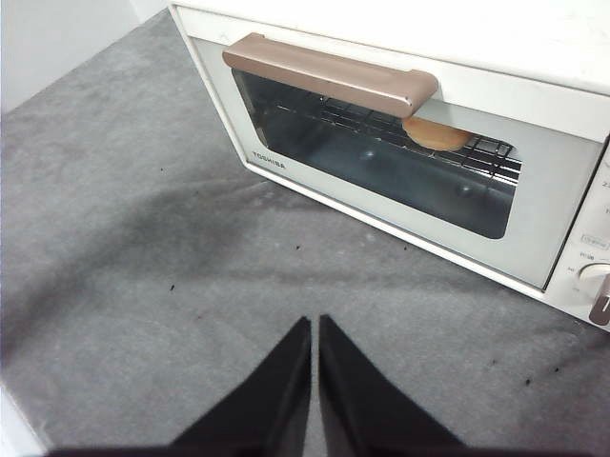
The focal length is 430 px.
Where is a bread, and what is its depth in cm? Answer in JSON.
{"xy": [445, 142], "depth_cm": 30.3}
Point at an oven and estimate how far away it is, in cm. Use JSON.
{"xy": [464, 161], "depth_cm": 36.5}
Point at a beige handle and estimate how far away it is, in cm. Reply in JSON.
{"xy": [391, 90], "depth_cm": 21.3}
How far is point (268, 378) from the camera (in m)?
0.09
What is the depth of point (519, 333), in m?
0.32
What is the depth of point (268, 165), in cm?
42.2
